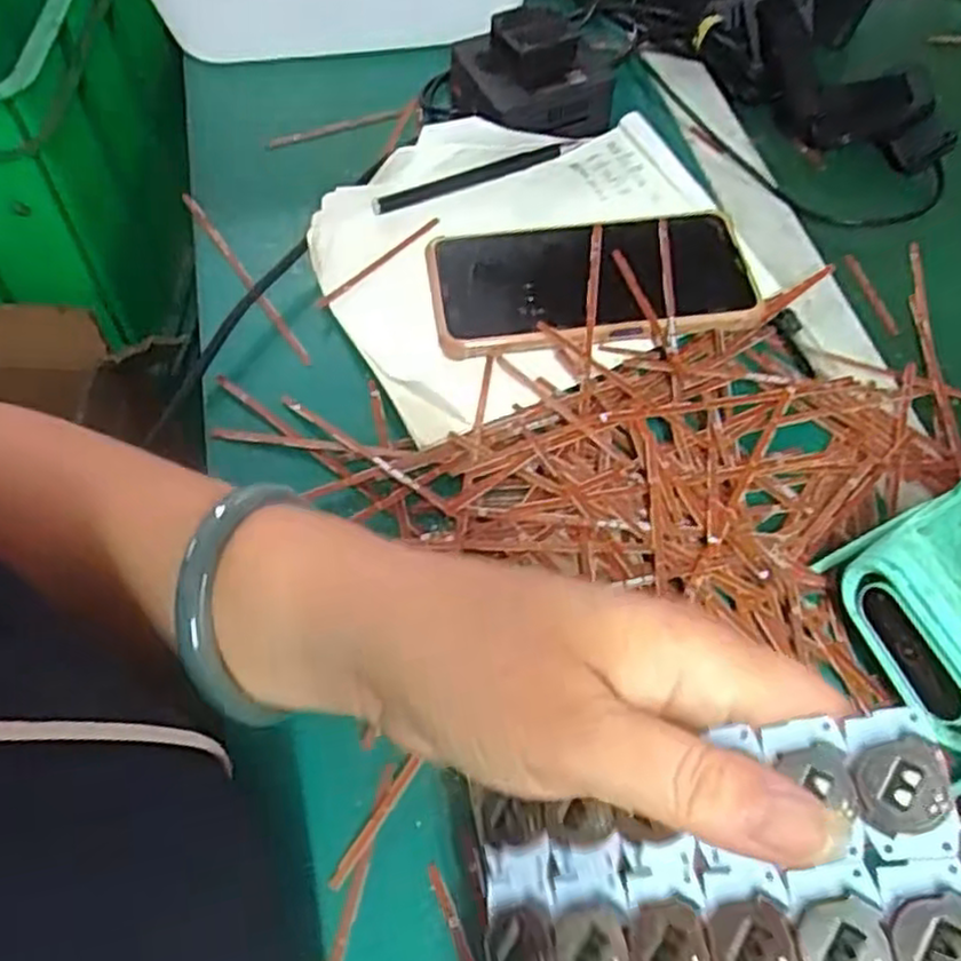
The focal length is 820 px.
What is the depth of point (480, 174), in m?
0.454
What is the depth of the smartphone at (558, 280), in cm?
41.7
